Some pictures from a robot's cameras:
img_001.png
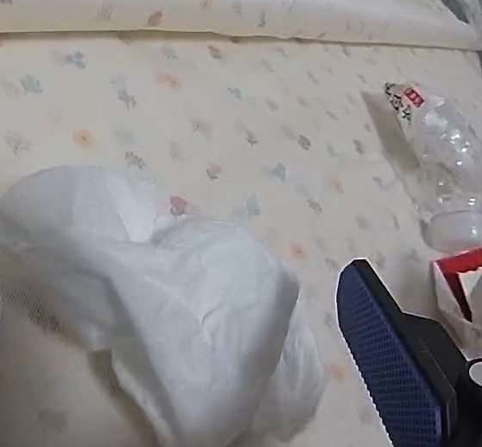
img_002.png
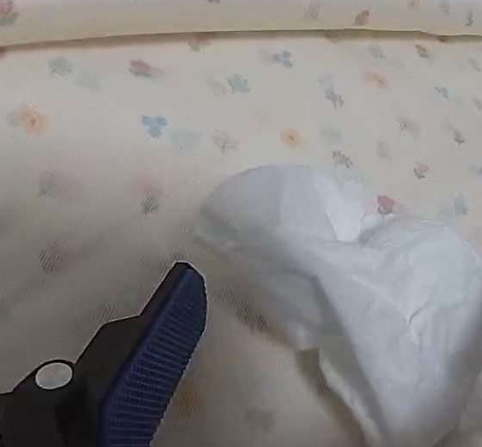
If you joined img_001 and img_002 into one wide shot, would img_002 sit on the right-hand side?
no
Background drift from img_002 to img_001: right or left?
left
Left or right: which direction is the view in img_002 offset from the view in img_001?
left
